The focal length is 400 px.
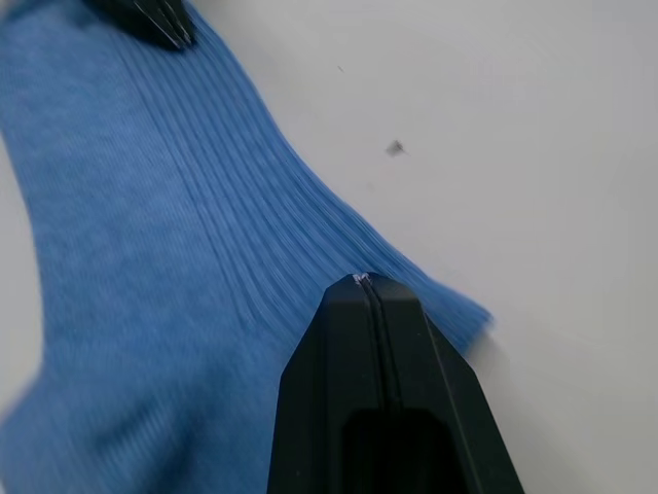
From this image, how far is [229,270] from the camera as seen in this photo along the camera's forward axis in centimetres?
10.3

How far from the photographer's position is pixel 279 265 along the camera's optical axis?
104 mm

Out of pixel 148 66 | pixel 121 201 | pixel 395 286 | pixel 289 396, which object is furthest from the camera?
pixel 148 66

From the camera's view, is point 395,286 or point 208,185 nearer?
point 395,286

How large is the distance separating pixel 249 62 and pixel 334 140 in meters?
0.052

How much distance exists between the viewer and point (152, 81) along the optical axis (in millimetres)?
141

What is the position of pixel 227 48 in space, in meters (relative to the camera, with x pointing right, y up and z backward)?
(-0.037, 0.074, -0.150)

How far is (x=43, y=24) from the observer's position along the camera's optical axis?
15.4 cm

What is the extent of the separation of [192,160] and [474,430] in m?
0.104

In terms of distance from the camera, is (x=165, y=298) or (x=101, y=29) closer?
(x=165, y=298)

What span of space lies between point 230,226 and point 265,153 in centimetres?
2.7

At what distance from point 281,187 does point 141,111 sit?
59 millimetres

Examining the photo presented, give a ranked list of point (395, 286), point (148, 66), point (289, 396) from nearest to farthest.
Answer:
1. point (289, 396)
2. point (395, 286)
3. point (148, 66)

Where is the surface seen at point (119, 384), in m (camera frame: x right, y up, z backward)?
(-0.043, -0.029, -0.083)

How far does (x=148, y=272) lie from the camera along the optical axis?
102 millimetres

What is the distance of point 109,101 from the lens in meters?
0.136

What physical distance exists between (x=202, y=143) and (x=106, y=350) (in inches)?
2.63

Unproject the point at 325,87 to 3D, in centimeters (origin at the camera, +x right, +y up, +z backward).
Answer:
(-0.1, 5.7, -14.6)

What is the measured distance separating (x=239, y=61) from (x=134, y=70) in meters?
0.038

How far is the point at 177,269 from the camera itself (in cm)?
10.2

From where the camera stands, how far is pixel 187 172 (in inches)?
4.72

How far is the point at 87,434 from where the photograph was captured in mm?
75

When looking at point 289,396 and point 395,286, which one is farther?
point 395,286
